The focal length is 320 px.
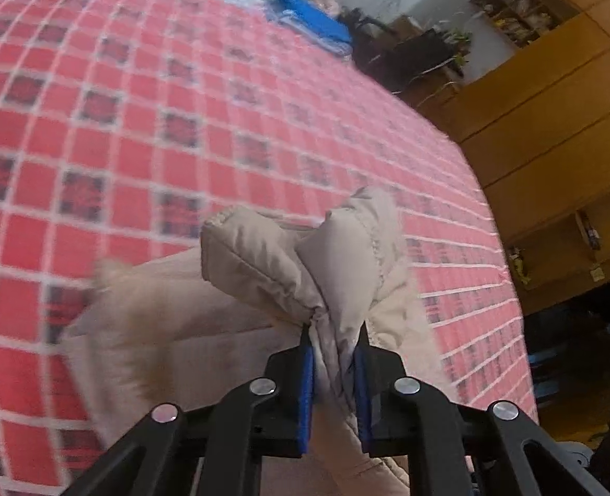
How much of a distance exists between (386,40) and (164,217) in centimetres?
270.0

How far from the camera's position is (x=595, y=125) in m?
1.124

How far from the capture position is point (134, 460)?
5.3 centimetres

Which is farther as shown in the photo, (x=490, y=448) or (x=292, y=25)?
(x=292, y=25)

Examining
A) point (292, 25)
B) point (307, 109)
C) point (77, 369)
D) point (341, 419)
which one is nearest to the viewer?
point (341, 419)

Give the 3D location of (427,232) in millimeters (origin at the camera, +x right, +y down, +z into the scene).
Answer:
(223, -29, 553)

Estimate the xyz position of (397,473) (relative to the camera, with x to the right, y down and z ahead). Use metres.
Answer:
(0.032, 0.083, 0.092)

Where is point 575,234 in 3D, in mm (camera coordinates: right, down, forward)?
(1562, -73, 1375)

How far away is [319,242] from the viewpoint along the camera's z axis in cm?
10.9

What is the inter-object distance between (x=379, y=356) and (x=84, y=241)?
9.29 inches

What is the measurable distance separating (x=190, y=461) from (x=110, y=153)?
279 mm

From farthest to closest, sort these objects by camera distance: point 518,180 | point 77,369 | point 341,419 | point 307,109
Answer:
1. point 518,180
2. point 307,109
3. point 77,369
4. point 341,419

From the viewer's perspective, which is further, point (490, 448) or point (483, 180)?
point (483, 180)

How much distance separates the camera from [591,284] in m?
1.493

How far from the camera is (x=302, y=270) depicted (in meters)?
0.108

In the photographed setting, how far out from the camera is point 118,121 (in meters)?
0.264

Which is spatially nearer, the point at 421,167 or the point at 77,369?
the point at 77,369

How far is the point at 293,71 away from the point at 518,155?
66.08 inches

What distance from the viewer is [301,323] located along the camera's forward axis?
0.352 ft

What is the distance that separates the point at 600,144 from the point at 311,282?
77.21 inches

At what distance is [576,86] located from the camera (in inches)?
46.86

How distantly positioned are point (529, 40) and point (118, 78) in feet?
9.761

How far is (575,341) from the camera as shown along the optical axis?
207.5 centimetres
